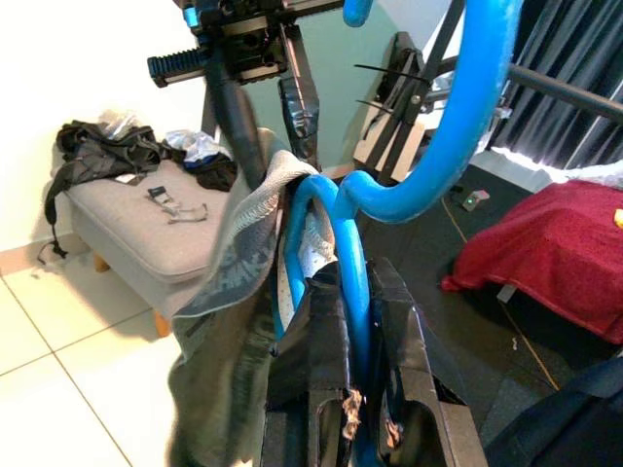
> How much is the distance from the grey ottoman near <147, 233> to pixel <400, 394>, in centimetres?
Approx. 89.1 cm
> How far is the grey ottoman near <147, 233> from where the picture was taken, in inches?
Approx. 34.2 in
